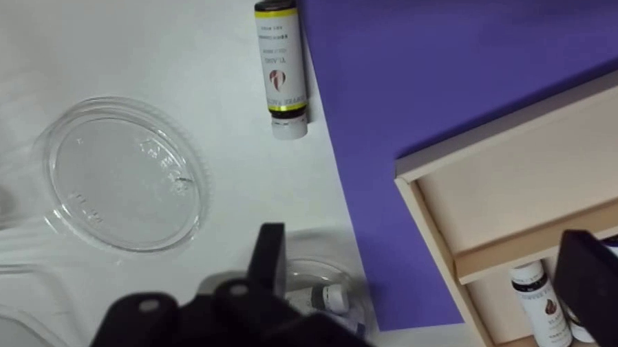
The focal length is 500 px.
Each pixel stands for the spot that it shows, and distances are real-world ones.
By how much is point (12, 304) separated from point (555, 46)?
1.494ft

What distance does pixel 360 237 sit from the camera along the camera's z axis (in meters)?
0.358

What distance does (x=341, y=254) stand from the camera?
369 millimetres

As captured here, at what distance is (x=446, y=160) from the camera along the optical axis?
11.52 inches

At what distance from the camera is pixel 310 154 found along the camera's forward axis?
13.24 inches

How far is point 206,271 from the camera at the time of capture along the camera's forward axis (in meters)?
0.392

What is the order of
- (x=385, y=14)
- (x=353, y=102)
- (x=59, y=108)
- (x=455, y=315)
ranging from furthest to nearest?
(x=455, y=315), (x=59, y=108), (x=353, y=102), (x=385, y=14)

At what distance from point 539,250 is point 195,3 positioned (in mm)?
261

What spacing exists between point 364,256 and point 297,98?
0.132m

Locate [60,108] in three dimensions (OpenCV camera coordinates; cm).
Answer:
(-16.5, -4.3, 34.5)

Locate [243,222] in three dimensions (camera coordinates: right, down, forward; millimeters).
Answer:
(-47, 36, 367)

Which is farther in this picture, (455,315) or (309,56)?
(455,315)

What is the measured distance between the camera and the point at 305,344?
0.089 metres

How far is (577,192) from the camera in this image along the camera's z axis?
31.7cm

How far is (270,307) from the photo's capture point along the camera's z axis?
0.355 ft

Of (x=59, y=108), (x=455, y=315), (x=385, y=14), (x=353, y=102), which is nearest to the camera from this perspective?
(x=385, y=14)

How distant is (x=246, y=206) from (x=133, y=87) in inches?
4.27

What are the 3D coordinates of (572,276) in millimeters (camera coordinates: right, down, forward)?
(79, 31, 147)

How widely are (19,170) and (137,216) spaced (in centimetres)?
8.8

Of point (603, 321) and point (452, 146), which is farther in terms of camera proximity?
point (452, 146)

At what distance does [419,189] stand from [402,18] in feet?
0.360

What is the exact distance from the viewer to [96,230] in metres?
0.387
